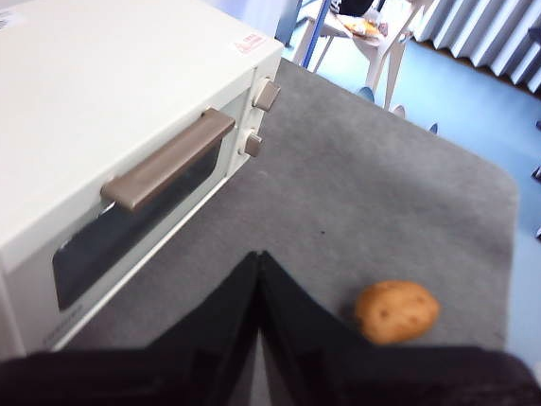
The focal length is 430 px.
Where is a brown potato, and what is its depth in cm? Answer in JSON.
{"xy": [396, 310], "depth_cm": 44.5}
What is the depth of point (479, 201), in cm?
69.8
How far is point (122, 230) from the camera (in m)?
0.36
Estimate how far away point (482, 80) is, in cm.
300.8
